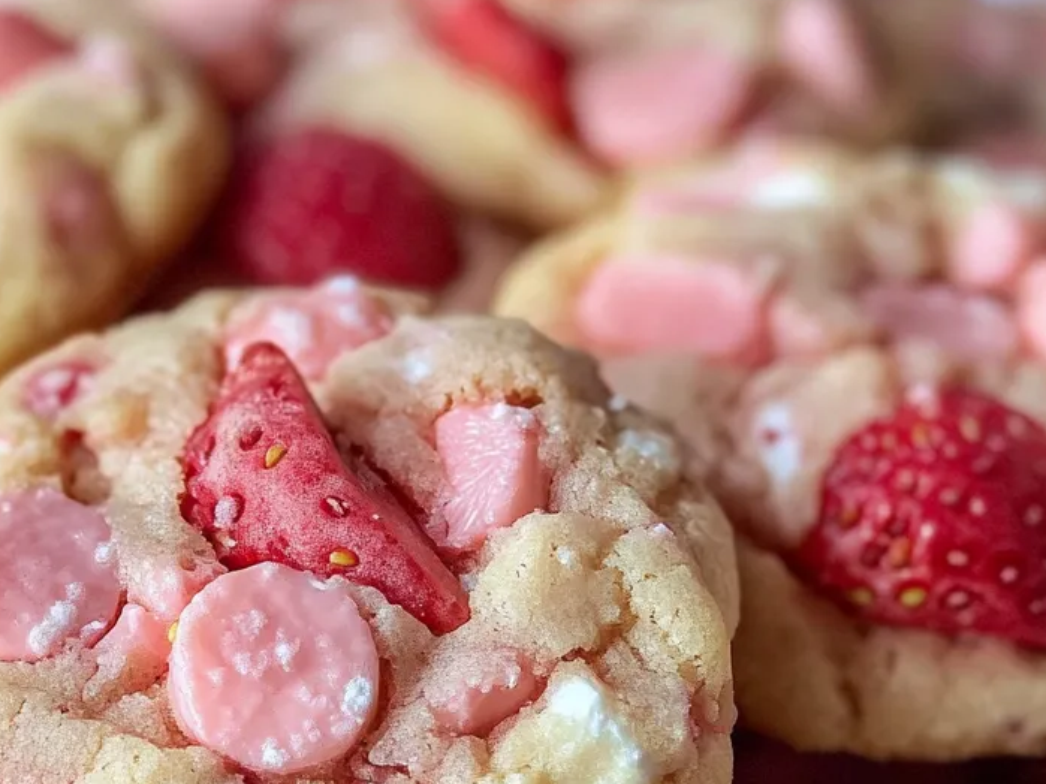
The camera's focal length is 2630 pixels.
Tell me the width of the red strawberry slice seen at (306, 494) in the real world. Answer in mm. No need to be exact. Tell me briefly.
Approximately 11 millimetres.
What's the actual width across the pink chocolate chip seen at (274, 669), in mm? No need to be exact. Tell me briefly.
I'd say 16 millimetres.
